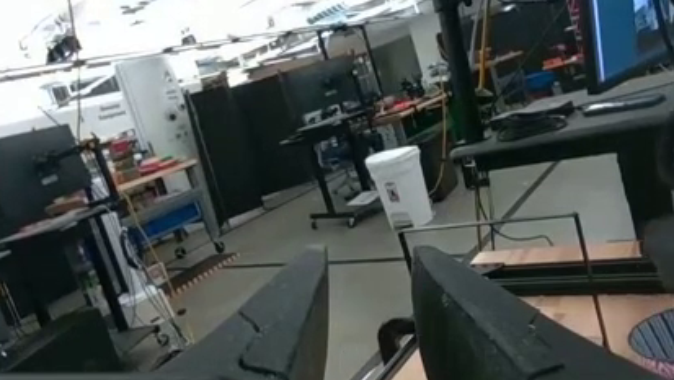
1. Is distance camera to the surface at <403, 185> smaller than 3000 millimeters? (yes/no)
no
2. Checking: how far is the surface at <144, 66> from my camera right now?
495.5 centimeters
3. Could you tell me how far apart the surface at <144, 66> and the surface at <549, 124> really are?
458.3 centimeters
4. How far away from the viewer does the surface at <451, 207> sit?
393.9 centimeters
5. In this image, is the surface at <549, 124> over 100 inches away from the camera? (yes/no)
no
